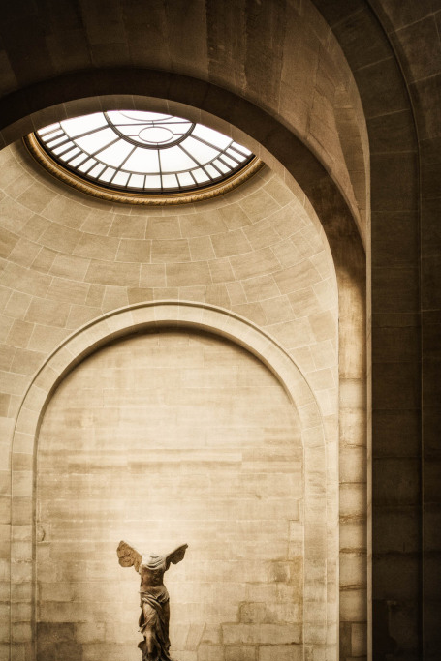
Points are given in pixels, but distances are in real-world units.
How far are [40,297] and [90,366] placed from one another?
164 cm

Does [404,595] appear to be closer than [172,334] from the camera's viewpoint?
Yes

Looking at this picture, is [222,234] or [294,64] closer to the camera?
[294,64]

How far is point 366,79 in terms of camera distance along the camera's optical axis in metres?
10.1

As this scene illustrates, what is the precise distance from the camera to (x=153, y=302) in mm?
20075

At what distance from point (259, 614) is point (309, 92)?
998cm

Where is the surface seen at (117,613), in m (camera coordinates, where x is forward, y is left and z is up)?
(19.14, 1.86, -5.13)

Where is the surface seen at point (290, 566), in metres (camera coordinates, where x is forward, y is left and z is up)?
(19.10, -1.26, -4.28)

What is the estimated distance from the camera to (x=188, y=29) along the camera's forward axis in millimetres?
13380

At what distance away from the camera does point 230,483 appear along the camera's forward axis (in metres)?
19.7

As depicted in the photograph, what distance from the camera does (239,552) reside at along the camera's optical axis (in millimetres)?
19323

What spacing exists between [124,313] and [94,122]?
3.59 metres

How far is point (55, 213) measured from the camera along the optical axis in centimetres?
1972

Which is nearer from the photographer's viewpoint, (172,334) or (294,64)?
(294,64)

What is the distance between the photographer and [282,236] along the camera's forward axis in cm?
1954

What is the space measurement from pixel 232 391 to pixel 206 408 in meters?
0.58

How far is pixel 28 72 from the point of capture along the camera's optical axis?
45.9 ft

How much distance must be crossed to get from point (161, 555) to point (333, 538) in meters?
2.99

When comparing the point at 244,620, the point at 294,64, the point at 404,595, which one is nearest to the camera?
the point at 404,595

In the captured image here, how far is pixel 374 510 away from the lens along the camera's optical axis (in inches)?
362

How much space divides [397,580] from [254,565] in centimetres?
1038

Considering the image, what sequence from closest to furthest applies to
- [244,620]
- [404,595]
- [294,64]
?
1. [404,595]
2. [294,64]
3. [244,620]

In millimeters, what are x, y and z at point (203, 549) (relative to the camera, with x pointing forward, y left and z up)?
(19405, 321, -4024)
